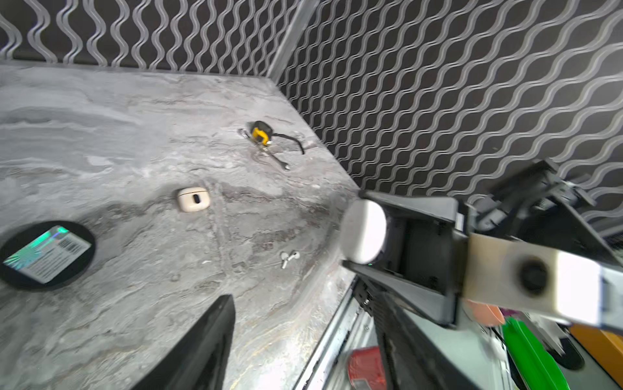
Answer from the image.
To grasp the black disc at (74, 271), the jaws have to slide left.
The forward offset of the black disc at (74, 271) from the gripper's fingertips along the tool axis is 5.4 inches.
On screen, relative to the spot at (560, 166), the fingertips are lower.
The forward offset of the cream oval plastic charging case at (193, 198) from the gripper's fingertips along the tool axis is 11.7 inches.
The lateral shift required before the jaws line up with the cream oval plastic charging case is 8.5 inches left.
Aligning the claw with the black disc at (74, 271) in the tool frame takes 11.6 inches left and 5.1 inches down.
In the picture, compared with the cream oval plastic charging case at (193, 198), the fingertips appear lower.
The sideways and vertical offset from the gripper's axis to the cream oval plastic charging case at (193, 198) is 8.5 inches left and 4.8 inches down.
